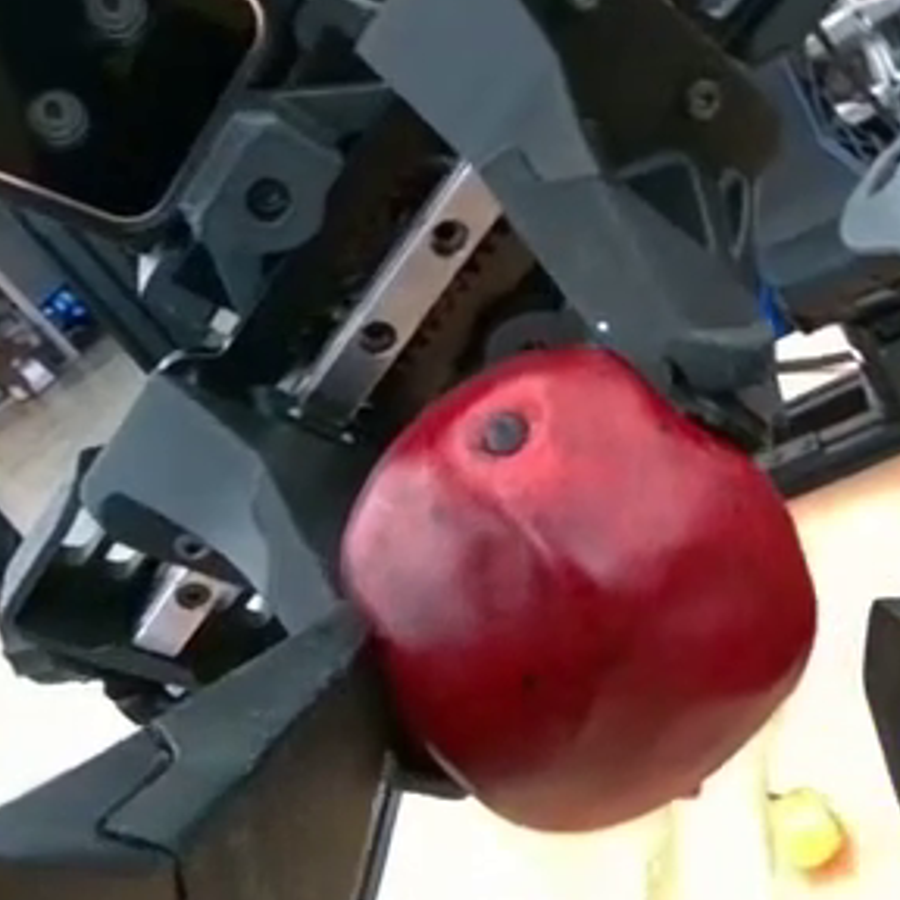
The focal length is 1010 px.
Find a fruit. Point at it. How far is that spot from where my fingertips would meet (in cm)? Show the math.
Where the fingertips would meet: pixel (622, 642), depth ≈ 10.9 cm
Fruit: pixel (573, 567), depth ≈ 9.0 cm
Forward = object depth − fingertip depth = 9.0 − 10.9 = -1.9 cm
Right of the fingertips ≈ -0.6 cm
Down from the fingertips ≈ -1.0 cm
Straight-line distance = √(forward² + right² + down²) = √((-1.9)² + (-0.6)² + (-1.0)²) = 2.2 cm
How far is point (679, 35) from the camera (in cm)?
13.2
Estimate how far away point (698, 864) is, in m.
0.444
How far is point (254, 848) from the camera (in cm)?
6.9
